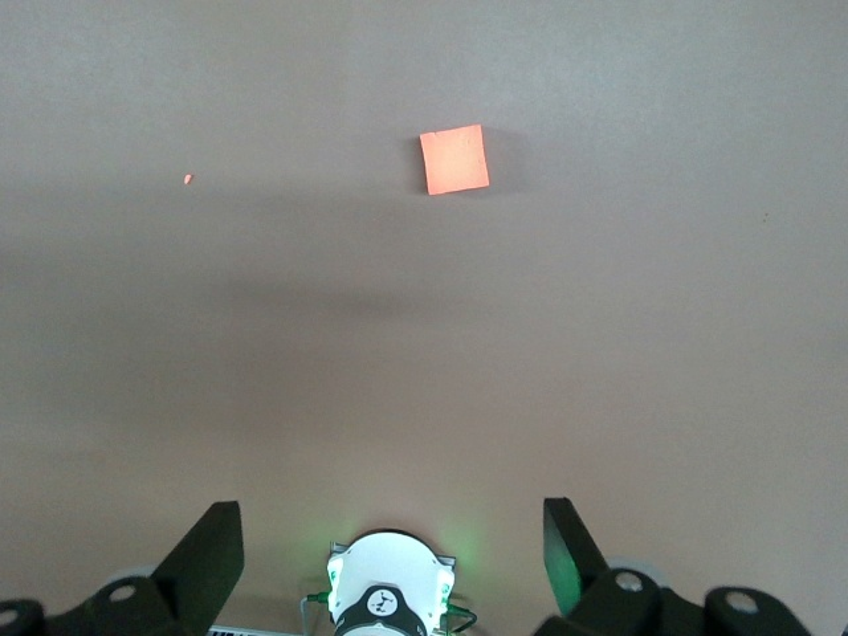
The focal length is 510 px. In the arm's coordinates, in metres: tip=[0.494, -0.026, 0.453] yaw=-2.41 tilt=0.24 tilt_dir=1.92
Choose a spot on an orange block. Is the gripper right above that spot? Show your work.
Orange block: at (453, 159)
Spot straight below the gripper: (449, 240)
Gap right in the picture ≈ 0.006 m
Gap up in the picture ≈ 0.090 m
Picture right, in the arm's axes = (cos(yaw), sin(yaw)) = (cos(-2.41), sin(-2.41)) = (-0.744, -0.668)
Picture up, in the arm's axes = (-sin(yaw), cos(yaw)) = (0.668, -0.744)
Move = gap right × picture right + gap up × picture up = 0.006 × (-0.744, -0.668) + 0.090 × (0.668, -0.744) = (0.056, -0.071) m
Goal = tip + move = (0.494, -0.026) + (0.056, -0.071) = (0.550, -0.097) m
Distance to move = √(0.056² + (-0.071)²) = 0.090 m
Lined up (within 0.02 m)? 0.090 ≥ 0.02, so no
